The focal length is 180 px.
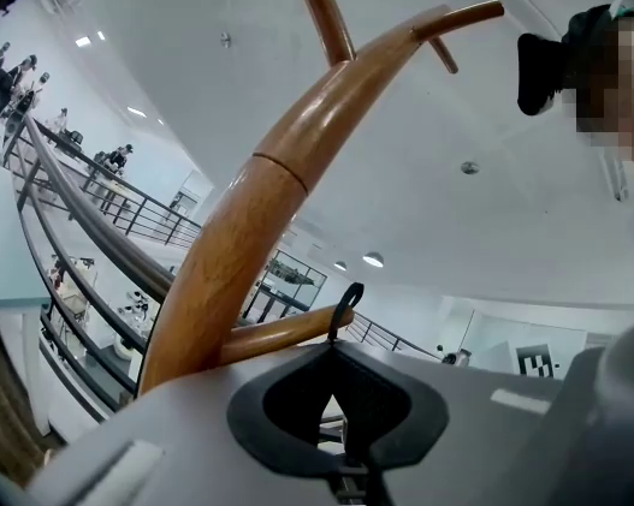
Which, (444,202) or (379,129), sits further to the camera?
(444,202)

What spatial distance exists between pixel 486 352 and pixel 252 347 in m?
4.99

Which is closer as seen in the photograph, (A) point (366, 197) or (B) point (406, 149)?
(B) point (406, 149)

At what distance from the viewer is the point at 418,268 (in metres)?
3.81

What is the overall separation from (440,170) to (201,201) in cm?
540.9

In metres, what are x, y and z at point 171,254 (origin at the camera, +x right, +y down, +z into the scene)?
(-3.377, 0.022, 3.650)

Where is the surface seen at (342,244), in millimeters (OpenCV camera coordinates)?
(811, -275, 5810)

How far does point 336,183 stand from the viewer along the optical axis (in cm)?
381.6

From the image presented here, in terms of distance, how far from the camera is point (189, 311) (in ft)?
0.21

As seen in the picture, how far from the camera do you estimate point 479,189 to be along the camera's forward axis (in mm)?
2014

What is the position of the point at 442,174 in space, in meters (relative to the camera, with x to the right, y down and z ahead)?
(1.865, -1.195, 2.259)

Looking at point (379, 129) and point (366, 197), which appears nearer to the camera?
point (379, 129)

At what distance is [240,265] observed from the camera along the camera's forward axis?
0.228 feet

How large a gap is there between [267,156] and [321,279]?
7.18 metres

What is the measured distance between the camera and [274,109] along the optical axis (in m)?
2.57

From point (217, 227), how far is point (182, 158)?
5495mm

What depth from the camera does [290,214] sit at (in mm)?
80

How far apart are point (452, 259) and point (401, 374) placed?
3.85 m

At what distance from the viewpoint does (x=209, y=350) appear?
6.7 centimetres

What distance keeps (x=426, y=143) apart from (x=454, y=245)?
207.1cm

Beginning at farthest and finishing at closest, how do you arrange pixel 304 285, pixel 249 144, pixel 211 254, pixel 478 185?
pixel 304 285
pixel 249 144
pixel 478 185
pixel 211 254

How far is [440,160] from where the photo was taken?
2.08 meters

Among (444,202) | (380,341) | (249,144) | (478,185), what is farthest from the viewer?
(380,341)
